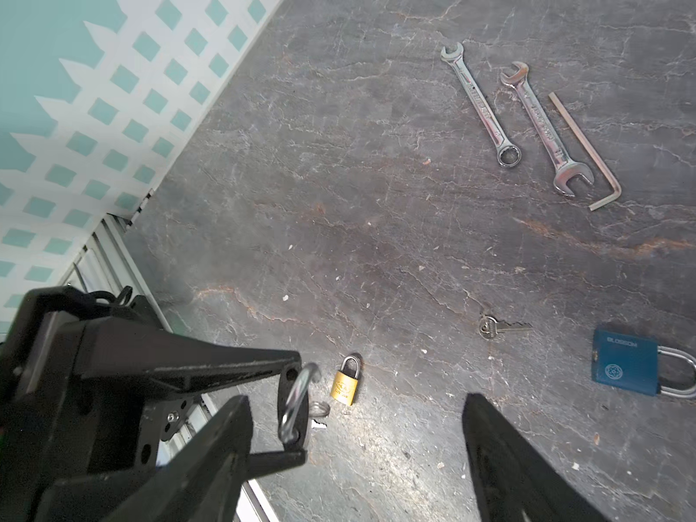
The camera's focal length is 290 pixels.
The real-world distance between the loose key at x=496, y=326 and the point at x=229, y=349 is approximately 227 millimeters.
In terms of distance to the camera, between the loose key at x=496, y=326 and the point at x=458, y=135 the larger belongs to the point at x=458, y=135.
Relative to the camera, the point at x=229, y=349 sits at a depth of 125 millimeters.
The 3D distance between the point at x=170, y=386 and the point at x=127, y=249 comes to 490 millimeters.
